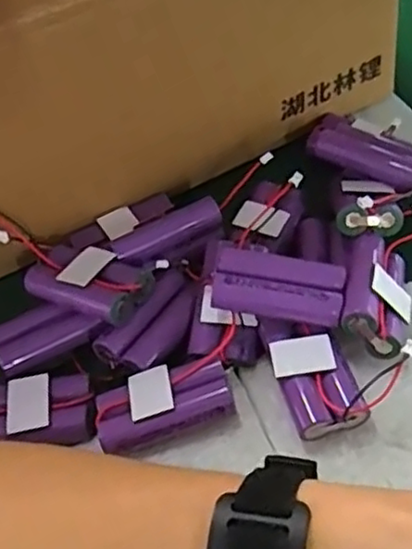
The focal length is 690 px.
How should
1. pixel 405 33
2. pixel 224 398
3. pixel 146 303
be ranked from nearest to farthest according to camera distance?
pixel 224 398
pixel 146 303
pixel 405 33

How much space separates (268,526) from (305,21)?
282 millimetres

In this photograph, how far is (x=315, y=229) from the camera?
0.41 metres

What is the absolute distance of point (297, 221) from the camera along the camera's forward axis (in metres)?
0.41

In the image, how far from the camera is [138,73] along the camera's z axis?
1.193 feet

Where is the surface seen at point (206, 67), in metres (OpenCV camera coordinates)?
(0.001, -0.116, 0.384)

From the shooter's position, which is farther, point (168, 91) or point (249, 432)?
point (168, 91)

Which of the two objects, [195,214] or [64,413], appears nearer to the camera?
[64,413]

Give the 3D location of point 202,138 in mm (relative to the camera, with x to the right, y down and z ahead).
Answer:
(-2, -84, 422)

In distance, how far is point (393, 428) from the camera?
33.0 centimetres

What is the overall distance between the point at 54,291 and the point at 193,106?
0.13m

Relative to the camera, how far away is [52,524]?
272 millimetres

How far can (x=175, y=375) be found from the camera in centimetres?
35.1

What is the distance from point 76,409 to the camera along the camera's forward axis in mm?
356

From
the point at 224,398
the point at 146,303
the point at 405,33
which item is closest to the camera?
the point at 224,398

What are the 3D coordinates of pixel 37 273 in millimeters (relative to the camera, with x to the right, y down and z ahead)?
(-94, -1, 394)

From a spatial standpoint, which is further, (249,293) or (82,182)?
(82,182)

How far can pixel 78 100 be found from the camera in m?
0.36

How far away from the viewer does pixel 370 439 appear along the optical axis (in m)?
0.33

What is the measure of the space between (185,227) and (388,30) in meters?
0.19

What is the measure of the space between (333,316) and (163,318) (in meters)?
0.09

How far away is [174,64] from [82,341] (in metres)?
0.16
